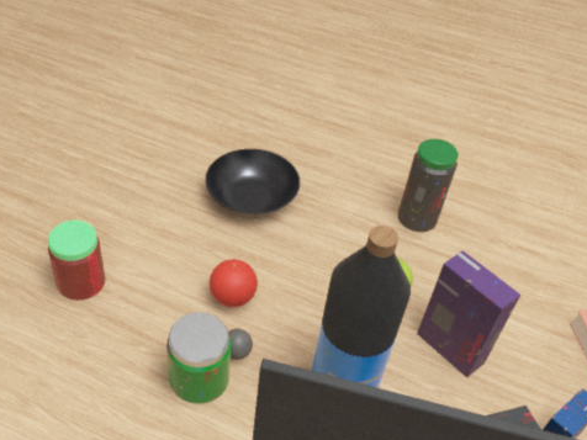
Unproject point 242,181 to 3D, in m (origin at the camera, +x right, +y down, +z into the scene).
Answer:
(-0.089, -0.066, 1.219)

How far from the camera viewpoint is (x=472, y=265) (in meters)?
0.925

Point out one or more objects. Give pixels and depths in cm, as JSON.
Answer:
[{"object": "bottle", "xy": [363, 311], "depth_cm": 75.8}, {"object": "bowl", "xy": [252, 183], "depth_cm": 121.9}, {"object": "jar", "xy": [77, 260], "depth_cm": 95.5}]

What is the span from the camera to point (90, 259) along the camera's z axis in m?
0.964

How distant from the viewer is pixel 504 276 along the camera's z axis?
1.129 m

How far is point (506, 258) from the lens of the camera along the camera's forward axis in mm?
1157

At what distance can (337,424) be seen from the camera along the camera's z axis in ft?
1.606

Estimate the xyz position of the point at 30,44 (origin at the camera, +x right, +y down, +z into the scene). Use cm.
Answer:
(-55.8, -37.2, 146.2)

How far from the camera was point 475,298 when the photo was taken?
908mm

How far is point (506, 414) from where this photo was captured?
0.879 meters

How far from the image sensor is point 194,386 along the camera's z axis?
2.900 feet
